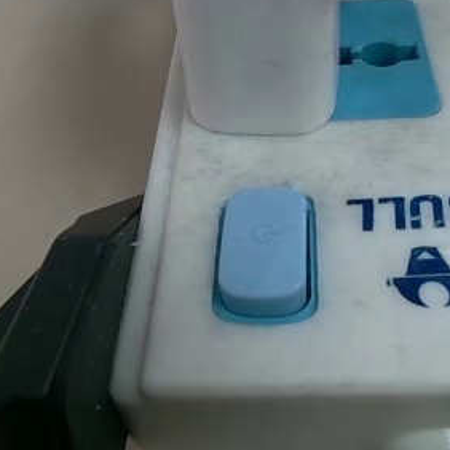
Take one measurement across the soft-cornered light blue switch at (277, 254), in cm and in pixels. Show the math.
Real size ≈ 1.2 cm
Endpoints: (217, 254), (315, 254)
Size in pixels = 315 - 217 = 98 px
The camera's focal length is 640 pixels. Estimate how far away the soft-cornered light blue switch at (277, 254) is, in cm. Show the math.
Distance = focal length × real size / size in pixels = 640 × 1.2 / 98 = 7.8 cm
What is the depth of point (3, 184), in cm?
13.5
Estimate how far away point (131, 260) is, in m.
0.085
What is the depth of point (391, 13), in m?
0.118
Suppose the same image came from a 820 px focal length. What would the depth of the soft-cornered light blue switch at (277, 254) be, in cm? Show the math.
Distance = focal length × real size / size in pixels = 820 × 1.2 / 98 = 10.0 cm
